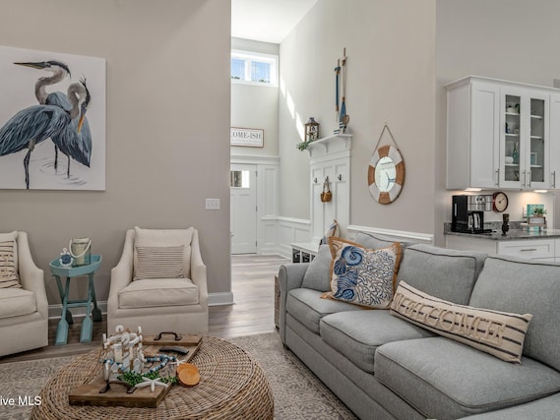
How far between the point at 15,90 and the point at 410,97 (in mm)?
4004

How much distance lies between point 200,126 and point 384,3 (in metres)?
2.65

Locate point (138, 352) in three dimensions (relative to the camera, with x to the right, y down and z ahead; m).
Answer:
(-0.64, 0.65, 1.68)

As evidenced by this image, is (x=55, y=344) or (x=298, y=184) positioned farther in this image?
(x=298, y=184)

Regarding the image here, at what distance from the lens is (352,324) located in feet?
7.07

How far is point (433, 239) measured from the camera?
3.84 metres

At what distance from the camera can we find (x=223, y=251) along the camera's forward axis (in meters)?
4.27

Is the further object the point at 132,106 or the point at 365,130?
the point at 365,130

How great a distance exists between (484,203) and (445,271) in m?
2.20

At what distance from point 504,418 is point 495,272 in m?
0.85

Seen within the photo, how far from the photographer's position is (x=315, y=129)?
622 centimetres

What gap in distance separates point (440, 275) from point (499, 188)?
7.18 feet

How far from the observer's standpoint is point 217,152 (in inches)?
167

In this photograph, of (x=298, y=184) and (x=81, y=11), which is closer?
(x=81, y=11)

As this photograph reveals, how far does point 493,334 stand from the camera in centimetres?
170

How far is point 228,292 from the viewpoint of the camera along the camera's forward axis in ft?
14.0

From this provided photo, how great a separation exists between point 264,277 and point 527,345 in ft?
13.9

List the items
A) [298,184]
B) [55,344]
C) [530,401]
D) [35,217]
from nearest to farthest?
[530,401] → [55,344] → [35,217] → [298,184]

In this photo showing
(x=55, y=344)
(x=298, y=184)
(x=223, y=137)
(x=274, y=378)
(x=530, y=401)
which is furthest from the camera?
(x=298, y=184)

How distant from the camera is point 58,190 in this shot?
3671mm

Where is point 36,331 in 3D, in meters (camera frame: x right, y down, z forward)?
(-1.87, 0.94, 2.83)

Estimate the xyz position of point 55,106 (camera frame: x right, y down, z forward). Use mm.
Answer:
(-2210, -1017, 3626)

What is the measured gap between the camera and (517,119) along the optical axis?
13.0ft
